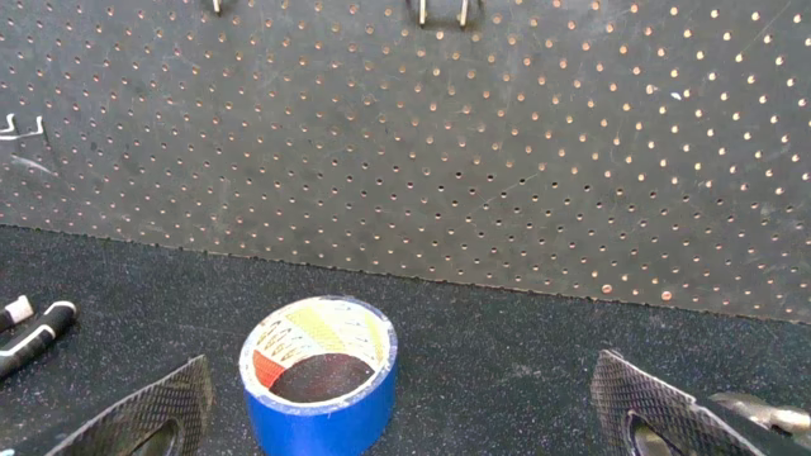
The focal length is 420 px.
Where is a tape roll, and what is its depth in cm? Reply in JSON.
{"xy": [319, 348], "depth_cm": 29.9}
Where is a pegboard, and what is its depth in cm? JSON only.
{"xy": [548, 150], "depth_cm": 31.7}
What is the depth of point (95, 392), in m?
0.265
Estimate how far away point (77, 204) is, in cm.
40.5
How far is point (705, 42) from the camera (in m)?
0.271
